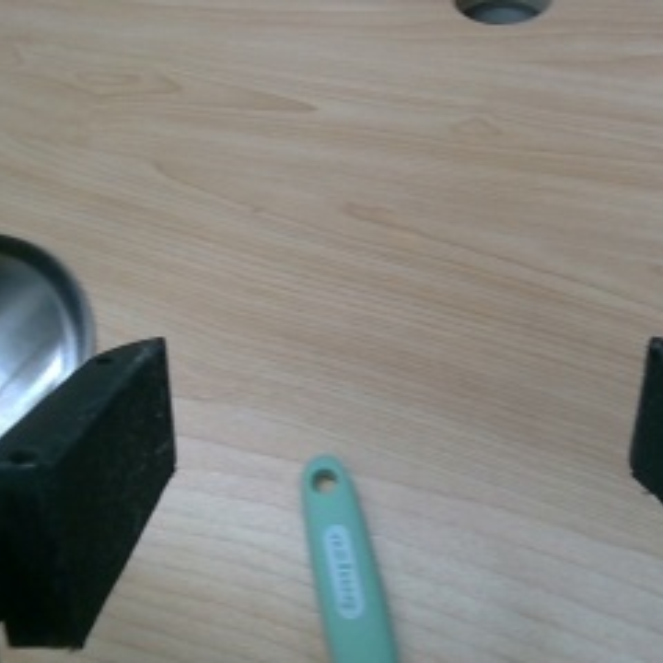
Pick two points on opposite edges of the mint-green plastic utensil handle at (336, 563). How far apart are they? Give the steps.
Physical size ~ 1.7 cm
Edges: (313, 568), (372, 556)
Size in pixels = sqrt((372 - 313)**2 + (568 - 556)**2) = 60 px
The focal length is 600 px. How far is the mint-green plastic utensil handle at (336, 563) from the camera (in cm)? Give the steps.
Distance = focal length * physical size / size in pixels = 600 * 1.7 / 60 = 17.0 cm
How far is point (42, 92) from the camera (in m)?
0.304
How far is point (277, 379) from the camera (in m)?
0.203
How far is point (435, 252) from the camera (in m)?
0.224
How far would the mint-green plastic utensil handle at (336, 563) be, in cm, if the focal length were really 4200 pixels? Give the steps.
Distance = focal length * physical size / size in pixels = 4200 * 1.7 / 60 = 119.0 cm
